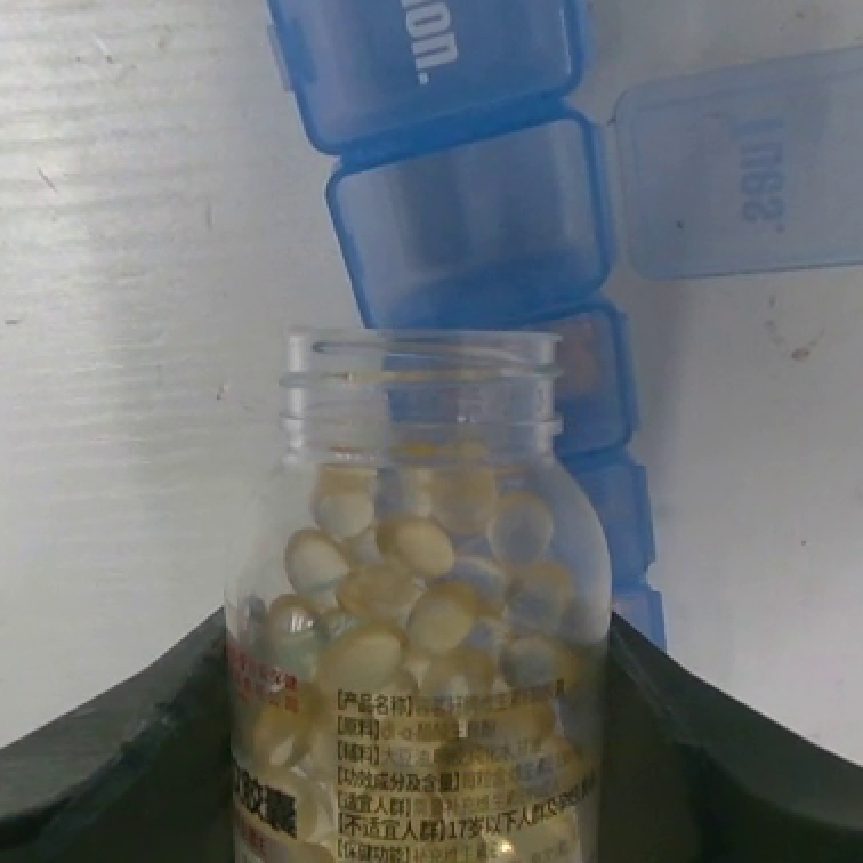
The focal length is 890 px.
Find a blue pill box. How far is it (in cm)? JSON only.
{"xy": [407, 51], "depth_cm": 11.4}
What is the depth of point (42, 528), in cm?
18.0
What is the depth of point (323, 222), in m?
0.148
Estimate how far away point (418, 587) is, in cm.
10.1
